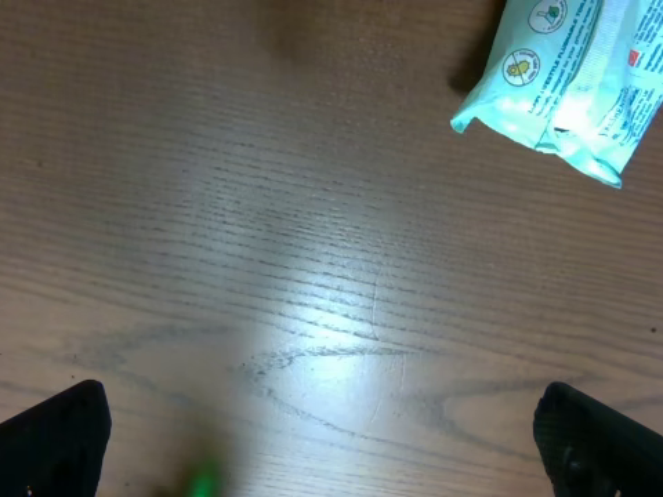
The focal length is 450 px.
Could you tell me how far to the left or right the green packet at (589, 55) is from the fingers?
1) right 3.9 inches
2) left 3.9 inches
Answer:
1)
How far does the arm still need to advance before the fingertips are even with the green packet?
1) 2.3 inches
2) 1.2 inches
3) 4.2 inches
Answer:
3)
How far should the fingers shift up or down, in the wrist frame, to be in line with the green packet?
1) down 2.5 inches
2) up 2.5 inches
Answer:
2)
